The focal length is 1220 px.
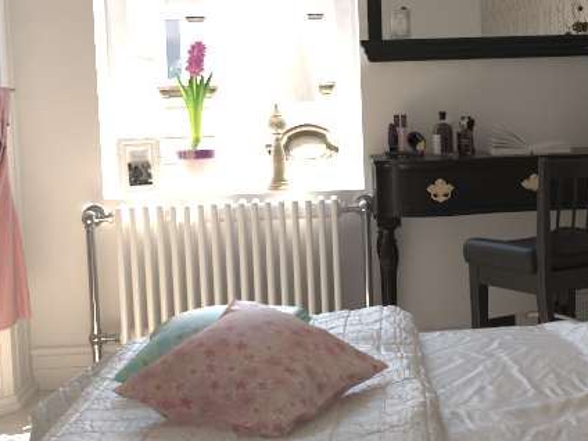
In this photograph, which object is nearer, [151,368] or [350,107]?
[151,368]

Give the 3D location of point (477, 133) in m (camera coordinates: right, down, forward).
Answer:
(0.68, -0.32, 4.51)

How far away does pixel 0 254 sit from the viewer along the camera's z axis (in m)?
4.27

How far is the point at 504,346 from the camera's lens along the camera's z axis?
2.79 m

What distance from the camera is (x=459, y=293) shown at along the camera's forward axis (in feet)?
15.0

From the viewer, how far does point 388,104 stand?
4.51m

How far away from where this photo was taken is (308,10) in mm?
4720

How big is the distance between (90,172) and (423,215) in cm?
126

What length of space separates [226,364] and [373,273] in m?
2.43

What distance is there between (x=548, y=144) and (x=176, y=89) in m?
1.46

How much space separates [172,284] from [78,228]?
0.40 metres

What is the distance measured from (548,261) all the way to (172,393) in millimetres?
1644

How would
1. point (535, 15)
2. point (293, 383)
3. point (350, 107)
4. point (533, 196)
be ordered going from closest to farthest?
point (293, 383) < point (533, 196) < point (535, 15) < point (350, 107)

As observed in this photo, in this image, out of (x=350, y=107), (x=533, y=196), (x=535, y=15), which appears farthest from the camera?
(x=350, y=107)

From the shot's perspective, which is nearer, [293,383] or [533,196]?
[293,383]

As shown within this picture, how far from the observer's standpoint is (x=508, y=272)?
12.1 feet

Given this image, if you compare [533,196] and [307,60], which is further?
[307,60]

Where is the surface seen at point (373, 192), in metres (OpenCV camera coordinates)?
(0.29, -0.10, 4.40)

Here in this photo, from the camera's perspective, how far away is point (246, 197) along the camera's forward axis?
4.55 m

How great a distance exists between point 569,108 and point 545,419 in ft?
8.27

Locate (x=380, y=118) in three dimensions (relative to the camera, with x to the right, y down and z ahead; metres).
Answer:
(0.32, -0.38, 4.51)

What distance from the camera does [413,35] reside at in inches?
176

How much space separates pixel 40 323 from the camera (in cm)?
462
